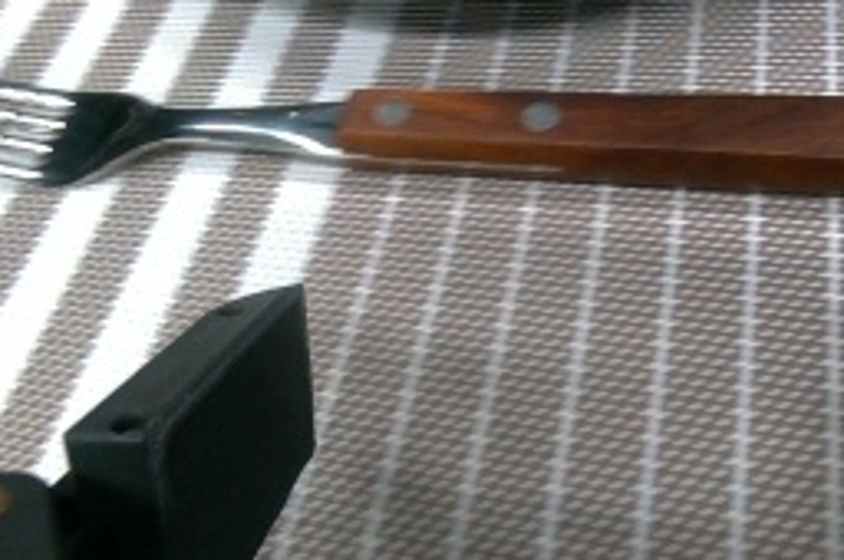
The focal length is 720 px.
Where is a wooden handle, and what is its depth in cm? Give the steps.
Position in the image: (736, 143)
Edge pixels: (628, 183), (631, 97)
Size in pixels = √((631 − 628)² + (183 − 97)²) = 86 px
Actual size ≈ 1.5 cm
Depth = focal length × actual size / size in pixels = 720 × 1.5 / 86 = 12.6 cm
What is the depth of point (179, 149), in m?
0.144
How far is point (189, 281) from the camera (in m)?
0.129
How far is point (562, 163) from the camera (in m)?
0.125
